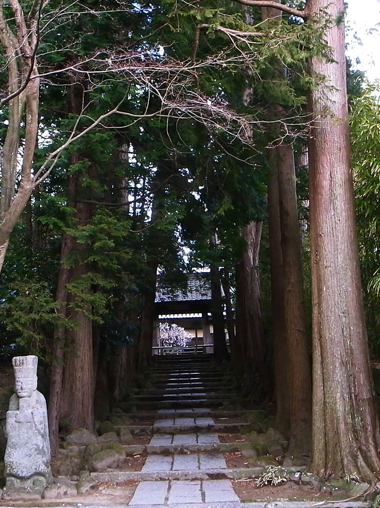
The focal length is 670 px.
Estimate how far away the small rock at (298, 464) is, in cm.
789.8
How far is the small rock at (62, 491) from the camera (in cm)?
663.3
